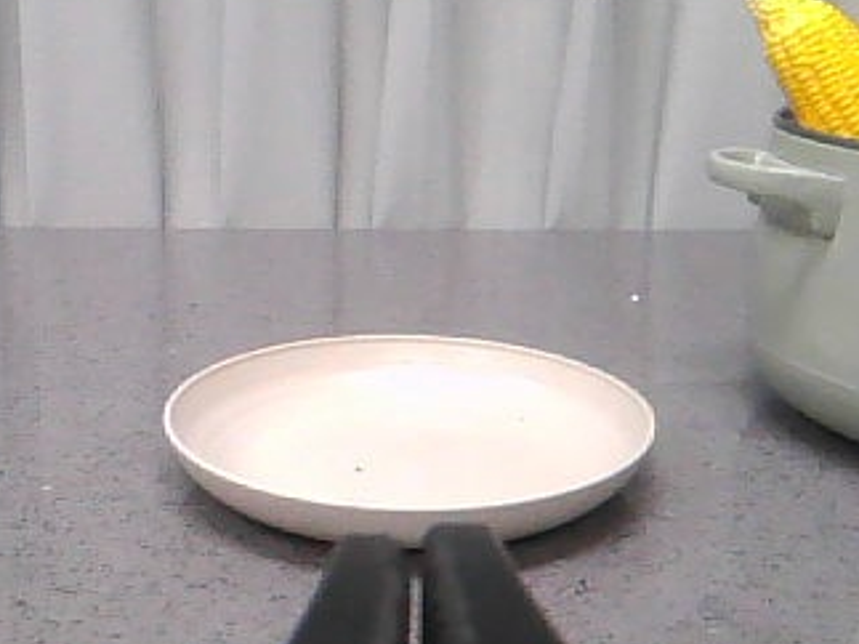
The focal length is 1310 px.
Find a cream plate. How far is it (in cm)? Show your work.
Pixel: (360, 435)
Edge pixels: (168, 440), (650, 440)
Span in the image = 650 − 168 = 482 px
True span ≈ 18.4 cm
Depth = focal length × true span / span in the image = 1310 × 18.4 / 482 = 50.0 cm
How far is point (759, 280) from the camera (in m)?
0.588
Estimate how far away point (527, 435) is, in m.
0.550
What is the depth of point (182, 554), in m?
0.460
